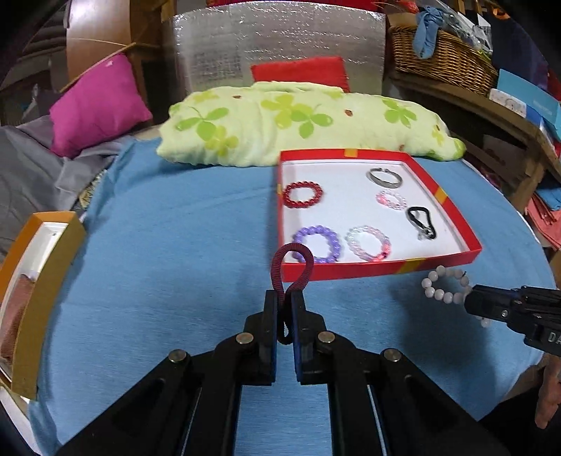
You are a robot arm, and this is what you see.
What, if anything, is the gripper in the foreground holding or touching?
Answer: The gripper is holding a dark red loop-shaped band.
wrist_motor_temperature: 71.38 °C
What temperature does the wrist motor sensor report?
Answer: The wrist motor sensor reports 71.38 °C.
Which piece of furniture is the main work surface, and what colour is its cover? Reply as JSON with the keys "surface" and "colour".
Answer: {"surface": "bed", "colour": "blue"}
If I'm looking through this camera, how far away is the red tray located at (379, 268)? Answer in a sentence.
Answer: The red tray located at (379, 268) has a depth from the camera of 202 millimeters.
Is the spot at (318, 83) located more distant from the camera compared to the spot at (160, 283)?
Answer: Yes
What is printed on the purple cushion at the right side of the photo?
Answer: The magenta cushion is at the left, and looks plain.
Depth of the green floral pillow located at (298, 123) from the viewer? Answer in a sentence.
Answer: The distance from the camera to the green floral pillow located at (298, 123) is 395 millimeters.
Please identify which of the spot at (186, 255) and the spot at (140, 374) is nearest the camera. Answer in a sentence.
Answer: Comparing the spot at (186, 255) with the spot at (140, 374), the nearer to the camera is the spot at (140, 374).
